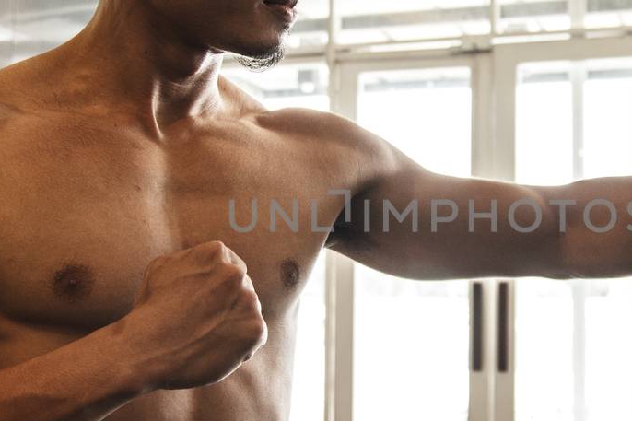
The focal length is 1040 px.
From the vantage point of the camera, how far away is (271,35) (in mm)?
1269

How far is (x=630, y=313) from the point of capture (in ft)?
18.0

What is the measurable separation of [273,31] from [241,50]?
44 mm

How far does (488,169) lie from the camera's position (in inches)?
230

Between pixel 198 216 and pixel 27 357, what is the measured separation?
0.86 feet

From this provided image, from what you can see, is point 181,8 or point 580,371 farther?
point 580,371

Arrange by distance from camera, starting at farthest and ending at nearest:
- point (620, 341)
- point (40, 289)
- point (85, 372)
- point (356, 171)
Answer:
point (620, 341)
point (356, 171)
point (40, 289)
point (85, 372)

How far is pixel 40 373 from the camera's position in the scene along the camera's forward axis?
961mm

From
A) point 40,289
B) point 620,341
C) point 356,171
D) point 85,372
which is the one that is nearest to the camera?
point 85,372

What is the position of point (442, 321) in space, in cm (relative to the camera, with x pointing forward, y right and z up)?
(587, 72, -63)

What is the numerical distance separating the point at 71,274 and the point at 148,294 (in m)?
0.20

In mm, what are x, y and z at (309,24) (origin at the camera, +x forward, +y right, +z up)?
(6416, -35, 1136)

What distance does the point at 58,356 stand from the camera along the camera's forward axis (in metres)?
0.97

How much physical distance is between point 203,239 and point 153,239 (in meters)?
0.07

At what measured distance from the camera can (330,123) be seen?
150 cm

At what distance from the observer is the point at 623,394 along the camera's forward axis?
5461 mm

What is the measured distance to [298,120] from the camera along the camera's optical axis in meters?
1.49

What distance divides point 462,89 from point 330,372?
183 centimetres

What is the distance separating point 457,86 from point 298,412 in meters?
2.17

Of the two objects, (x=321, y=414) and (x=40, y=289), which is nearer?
(x=40, y=289)

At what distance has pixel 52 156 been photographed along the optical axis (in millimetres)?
1228

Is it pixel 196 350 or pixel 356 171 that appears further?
pixel 356 171

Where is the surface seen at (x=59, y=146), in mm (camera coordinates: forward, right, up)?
(1244, -292, 73)
